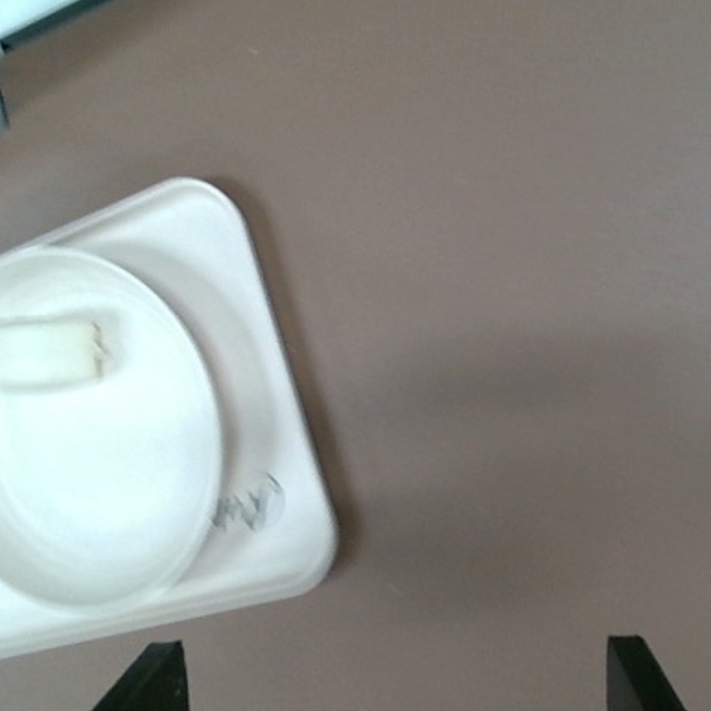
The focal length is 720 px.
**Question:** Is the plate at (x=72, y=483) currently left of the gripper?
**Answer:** Yes.

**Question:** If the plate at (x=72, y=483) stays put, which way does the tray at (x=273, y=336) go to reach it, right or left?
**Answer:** Left.

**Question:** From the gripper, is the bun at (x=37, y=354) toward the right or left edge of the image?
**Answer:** Left.

